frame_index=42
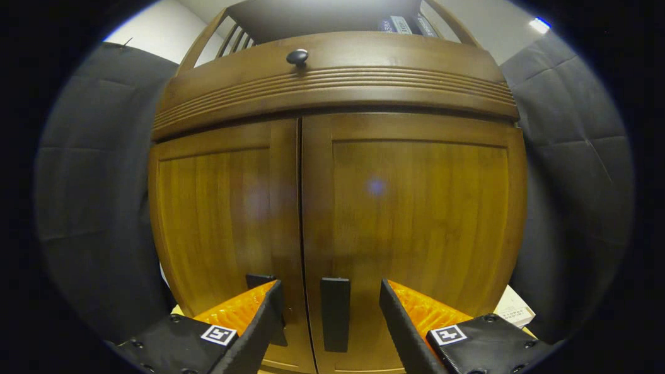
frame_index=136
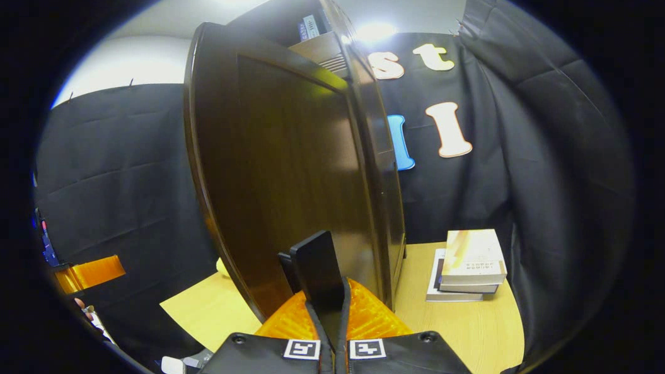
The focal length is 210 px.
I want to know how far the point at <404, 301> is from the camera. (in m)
0.436m.
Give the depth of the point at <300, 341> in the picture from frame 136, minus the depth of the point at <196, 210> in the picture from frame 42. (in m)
-0.169m.
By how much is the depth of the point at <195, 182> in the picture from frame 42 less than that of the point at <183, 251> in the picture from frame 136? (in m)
0.781m.
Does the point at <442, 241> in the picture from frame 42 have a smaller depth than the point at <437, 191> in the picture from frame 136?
Yes.
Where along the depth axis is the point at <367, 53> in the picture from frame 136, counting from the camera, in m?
0.908m.
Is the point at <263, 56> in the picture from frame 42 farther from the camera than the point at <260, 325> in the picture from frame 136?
No.
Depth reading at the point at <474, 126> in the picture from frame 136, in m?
0.770m.
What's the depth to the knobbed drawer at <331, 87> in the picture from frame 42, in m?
0.201m.
